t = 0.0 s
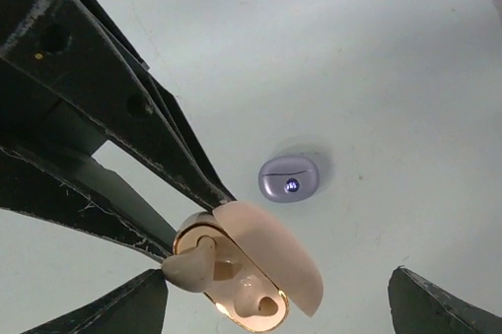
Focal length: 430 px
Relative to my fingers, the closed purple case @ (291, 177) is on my right.
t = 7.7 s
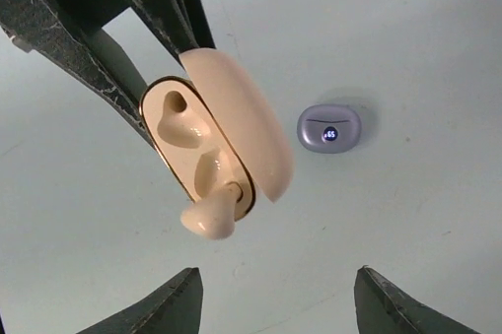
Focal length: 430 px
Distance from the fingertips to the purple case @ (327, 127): 29 cm.
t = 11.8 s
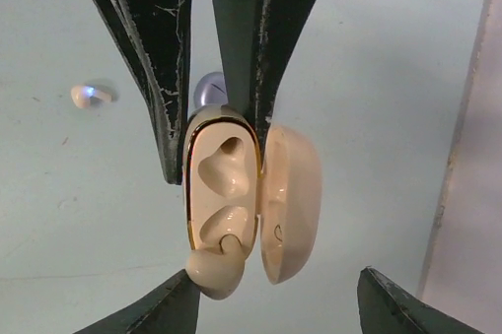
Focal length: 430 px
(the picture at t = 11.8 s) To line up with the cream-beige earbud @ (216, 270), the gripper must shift left.
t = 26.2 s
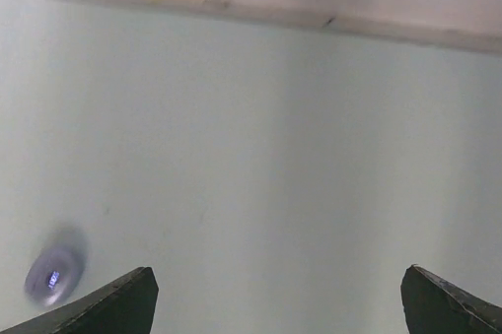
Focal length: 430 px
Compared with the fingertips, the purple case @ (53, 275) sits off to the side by 23 cm to the left.
